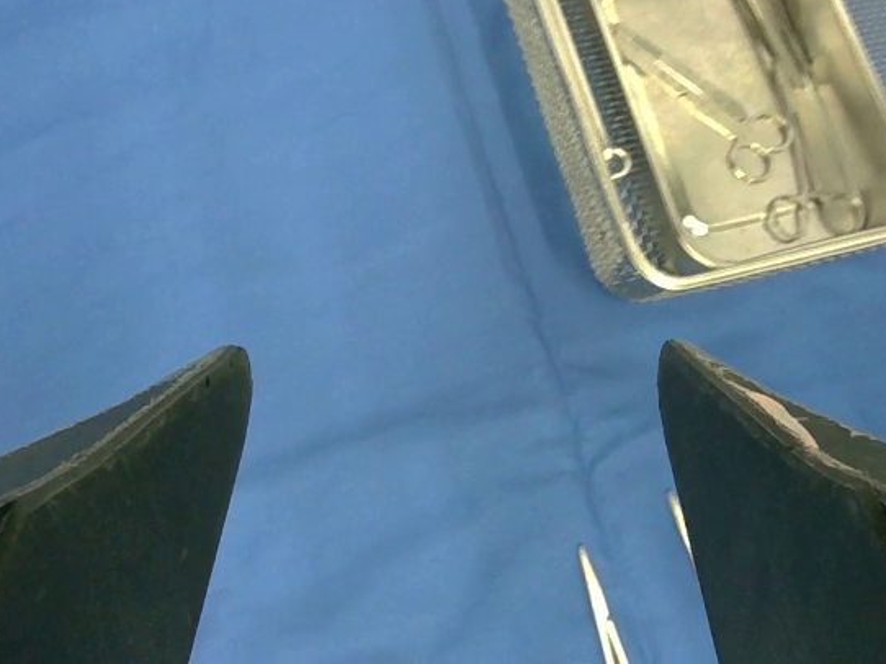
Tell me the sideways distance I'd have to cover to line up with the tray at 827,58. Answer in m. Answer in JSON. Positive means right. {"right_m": 0.236}
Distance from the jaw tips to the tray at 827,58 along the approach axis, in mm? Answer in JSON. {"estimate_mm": 304}
